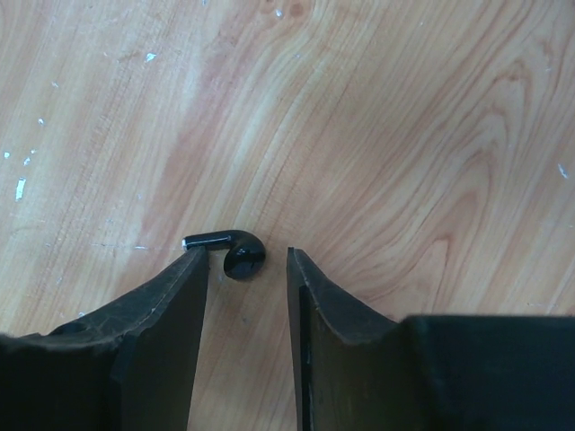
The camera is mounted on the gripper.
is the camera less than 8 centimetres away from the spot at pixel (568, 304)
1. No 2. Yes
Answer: 1.
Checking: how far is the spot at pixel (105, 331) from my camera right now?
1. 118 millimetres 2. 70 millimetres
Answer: 2.
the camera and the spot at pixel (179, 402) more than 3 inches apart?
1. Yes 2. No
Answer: 1.
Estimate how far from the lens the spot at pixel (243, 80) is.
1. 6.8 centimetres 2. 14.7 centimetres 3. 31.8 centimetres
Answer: 2.
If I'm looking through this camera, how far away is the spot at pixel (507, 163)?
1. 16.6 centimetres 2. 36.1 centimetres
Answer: 1.
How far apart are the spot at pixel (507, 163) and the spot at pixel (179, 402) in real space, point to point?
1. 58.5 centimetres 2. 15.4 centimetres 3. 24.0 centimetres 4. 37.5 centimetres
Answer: 2.
